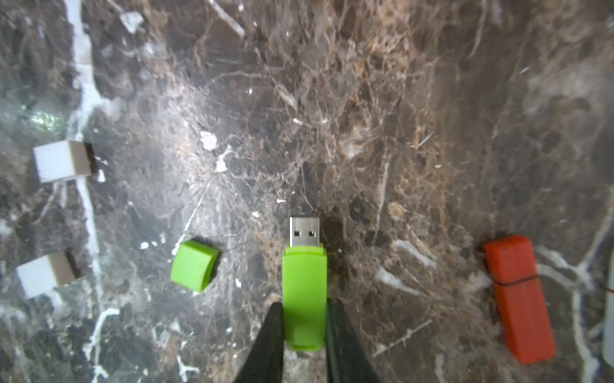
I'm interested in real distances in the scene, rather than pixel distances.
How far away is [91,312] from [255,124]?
4.98 inches

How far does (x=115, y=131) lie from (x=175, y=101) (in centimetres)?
3.3

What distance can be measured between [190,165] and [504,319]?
168mm

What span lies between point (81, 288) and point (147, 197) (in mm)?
59

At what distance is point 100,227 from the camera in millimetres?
110

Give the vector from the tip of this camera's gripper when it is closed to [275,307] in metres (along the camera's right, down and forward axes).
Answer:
(-0.013, -0.006, -0.008)

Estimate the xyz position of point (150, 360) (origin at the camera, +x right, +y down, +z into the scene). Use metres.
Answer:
(-0.083, 0.085, 0.114)

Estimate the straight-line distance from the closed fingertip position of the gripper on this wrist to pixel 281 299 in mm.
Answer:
19

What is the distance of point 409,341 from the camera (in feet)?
0.357

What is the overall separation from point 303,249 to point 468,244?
0.271 ft

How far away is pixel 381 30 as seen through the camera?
0.099m

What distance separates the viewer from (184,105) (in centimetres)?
10.4

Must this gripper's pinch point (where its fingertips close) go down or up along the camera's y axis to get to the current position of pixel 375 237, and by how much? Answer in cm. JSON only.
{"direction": "up", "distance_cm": 2.9}

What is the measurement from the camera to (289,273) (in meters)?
0.087

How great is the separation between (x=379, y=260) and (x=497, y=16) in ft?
0.389

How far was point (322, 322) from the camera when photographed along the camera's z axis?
0.291ft

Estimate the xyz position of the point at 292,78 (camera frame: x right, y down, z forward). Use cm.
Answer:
(-0.7, -5.0, 10.2)

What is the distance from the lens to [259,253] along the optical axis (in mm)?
108

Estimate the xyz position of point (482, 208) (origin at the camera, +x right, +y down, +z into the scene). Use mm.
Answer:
(85, 8, 104)

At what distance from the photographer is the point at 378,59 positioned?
0.328ft

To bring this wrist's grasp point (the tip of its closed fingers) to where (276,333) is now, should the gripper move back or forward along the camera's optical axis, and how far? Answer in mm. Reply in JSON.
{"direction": "back", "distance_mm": 22}

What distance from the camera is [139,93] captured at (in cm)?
10.4
